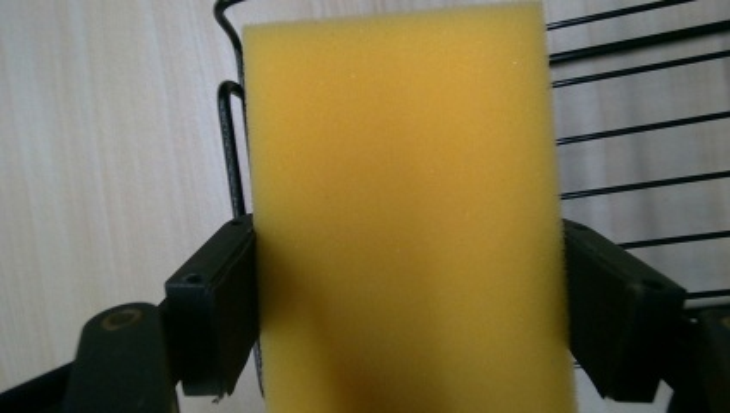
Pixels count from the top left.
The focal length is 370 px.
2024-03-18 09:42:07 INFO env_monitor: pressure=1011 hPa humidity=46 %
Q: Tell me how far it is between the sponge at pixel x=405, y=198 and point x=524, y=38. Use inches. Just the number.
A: 1.4
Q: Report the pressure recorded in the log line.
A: 1011 hPa
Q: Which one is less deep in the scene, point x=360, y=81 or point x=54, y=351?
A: point x=360, y=81
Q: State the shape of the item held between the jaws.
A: Rectangular
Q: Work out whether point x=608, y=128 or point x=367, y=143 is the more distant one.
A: point x=608, y=128
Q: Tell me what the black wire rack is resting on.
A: A pale wood-grain surface
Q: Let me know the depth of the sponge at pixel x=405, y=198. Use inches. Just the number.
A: 2.7
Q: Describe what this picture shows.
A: A gripper's two black jaws hold a yellow foam block above a black wire rack on a pale wood-grain surface.
